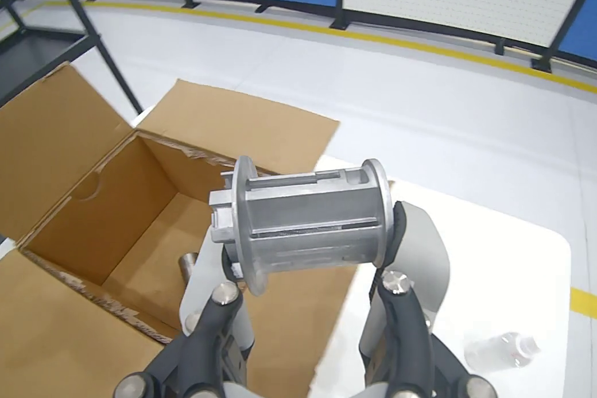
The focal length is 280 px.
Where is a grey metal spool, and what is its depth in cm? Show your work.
Location: (309, 221)
Endpoints: (211, 226), (392, 226)
Size in pixels = 392 − 211 = 181 px
Real size ≈ 6.6 cm
Distance = focal length × real size / size in pixels = 280 × 6.6 / 181 = 10.2 cm
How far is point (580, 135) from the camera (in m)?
1.469
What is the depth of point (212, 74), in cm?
184.7
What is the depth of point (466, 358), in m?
0.381
